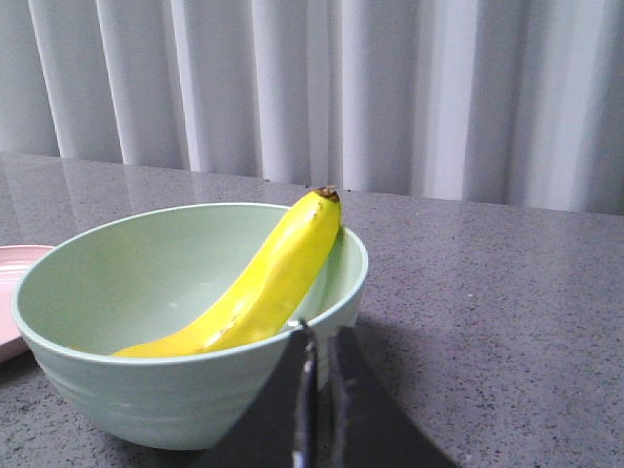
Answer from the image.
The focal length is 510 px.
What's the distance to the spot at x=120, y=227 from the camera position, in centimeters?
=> 36.6
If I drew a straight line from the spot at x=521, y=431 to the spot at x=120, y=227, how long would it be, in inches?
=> 11.3
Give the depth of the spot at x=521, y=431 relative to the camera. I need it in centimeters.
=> 29.7
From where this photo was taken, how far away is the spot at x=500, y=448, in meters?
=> 0.286
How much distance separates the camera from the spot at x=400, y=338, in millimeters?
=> 385
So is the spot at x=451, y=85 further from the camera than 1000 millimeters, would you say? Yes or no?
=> No
